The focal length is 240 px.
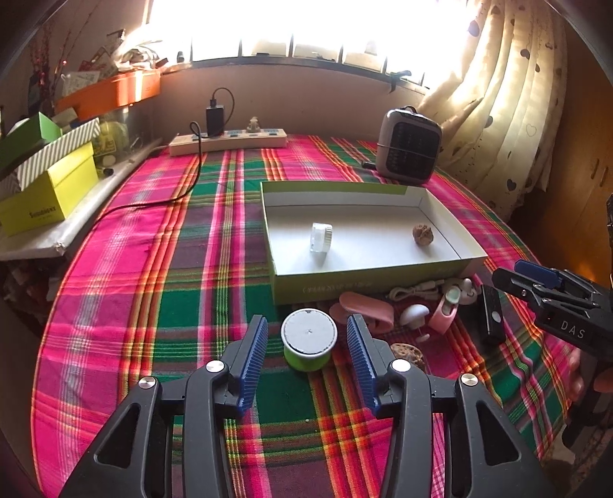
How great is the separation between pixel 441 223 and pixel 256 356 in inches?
11.70

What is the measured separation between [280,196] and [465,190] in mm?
460

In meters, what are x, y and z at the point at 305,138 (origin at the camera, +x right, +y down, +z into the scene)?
(-0.002, -0.303, 0.533)

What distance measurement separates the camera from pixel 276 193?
0.268 meters

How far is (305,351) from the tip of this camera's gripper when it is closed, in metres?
0.018

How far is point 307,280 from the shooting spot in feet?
0.542

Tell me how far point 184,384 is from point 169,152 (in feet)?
1.602

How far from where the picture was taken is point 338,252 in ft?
0.772

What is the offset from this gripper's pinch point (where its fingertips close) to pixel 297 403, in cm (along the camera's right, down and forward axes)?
(-0.6, 5.7, 0.1)

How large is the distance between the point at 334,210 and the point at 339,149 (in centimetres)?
28.9

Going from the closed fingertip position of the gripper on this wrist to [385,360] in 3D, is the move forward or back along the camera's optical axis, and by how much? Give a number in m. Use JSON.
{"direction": "back", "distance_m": 0.048}

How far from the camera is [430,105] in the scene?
0.507m

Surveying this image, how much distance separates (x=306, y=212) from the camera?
0.279m

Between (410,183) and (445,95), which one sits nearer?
(410,183)

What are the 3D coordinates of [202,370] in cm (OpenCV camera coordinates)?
(-3.7, 3.9, 7.2)

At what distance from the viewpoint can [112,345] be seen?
0.132 meters

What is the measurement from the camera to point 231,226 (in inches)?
9.78

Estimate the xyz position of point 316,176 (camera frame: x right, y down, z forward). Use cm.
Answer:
(1.6, -13.5, 36.3)

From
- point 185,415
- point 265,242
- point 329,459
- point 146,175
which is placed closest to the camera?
point 185,415

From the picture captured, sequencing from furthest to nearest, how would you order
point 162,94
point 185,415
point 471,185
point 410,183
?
point 471,185 > point 162,94 > point 410,183 > point 185,415

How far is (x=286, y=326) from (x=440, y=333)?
13.9 cm

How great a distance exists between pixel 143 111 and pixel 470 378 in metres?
0.714

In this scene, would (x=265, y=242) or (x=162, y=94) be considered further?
(x=162, y=94)

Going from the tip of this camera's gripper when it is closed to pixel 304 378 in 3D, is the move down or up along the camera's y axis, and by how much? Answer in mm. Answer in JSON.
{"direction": "down", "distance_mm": 45}

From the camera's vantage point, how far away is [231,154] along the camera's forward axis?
1.349 ft

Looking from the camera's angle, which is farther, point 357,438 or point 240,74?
point 240,74

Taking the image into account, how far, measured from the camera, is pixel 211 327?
16.4 cm
